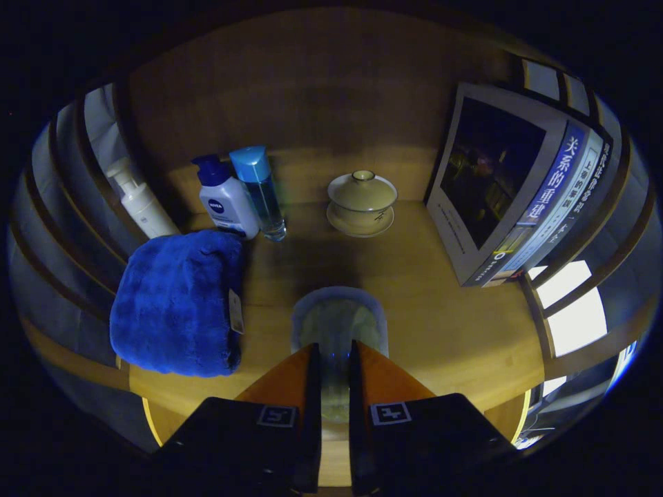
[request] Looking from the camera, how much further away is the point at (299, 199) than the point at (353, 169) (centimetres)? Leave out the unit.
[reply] 4.6
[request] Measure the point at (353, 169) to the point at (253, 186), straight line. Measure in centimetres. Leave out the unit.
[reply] 14.5
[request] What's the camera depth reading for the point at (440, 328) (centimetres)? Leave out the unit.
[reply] 20.7
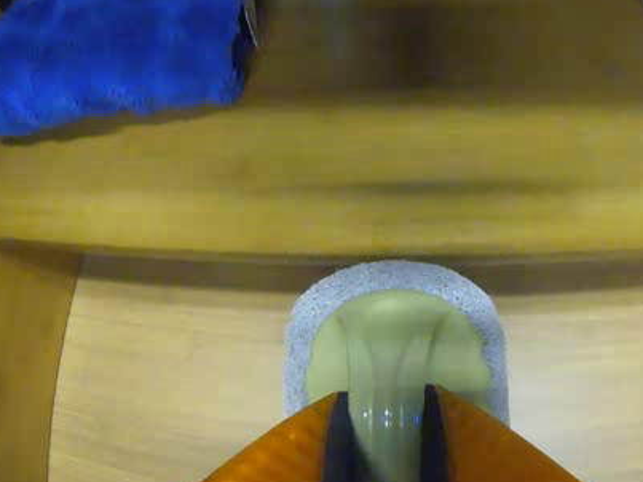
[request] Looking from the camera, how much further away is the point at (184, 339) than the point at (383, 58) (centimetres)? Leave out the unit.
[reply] 7.3
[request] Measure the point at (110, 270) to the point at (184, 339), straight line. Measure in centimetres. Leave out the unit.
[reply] 8.9
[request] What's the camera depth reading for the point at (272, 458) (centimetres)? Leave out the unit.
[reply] 10.9
